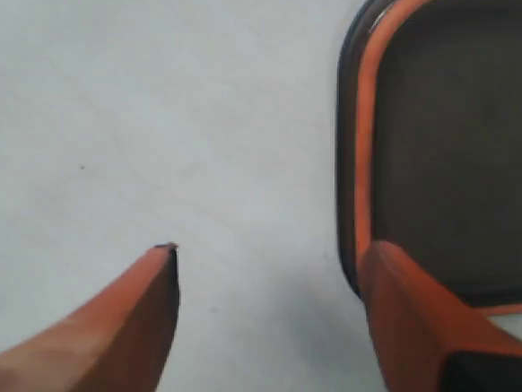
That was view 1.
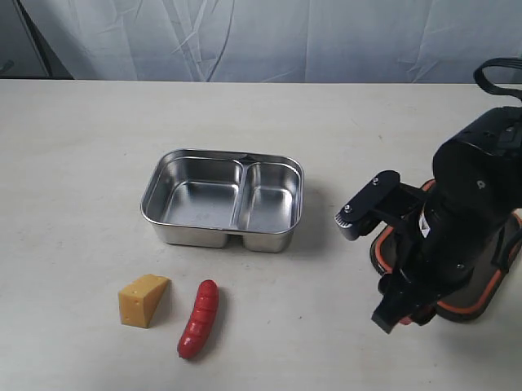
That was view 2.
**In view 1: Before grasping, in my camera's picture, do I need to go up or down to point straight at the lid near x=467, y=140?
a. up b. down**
a

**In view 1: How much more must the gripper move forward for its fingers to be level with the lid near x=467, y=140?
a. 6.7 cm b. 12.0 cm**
a

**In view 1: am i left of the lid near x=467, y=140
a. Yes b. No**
a

